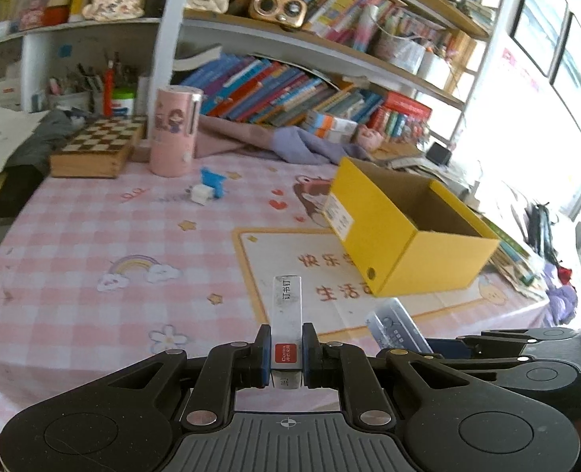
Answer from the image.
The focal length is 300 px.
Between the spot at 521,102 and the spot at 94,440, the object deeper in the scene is the spot at 521,102.
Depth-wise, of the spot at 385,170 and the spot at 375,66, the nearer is the spot at 385,170.
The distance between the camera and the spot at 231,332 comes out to 291 millimeters.
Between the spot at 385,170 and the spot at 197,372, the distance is 518 millimeters.
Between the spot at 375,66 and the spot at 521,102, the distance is 1192 millimeters.
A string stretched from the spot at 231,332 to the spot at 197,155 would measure 440 millimeters.
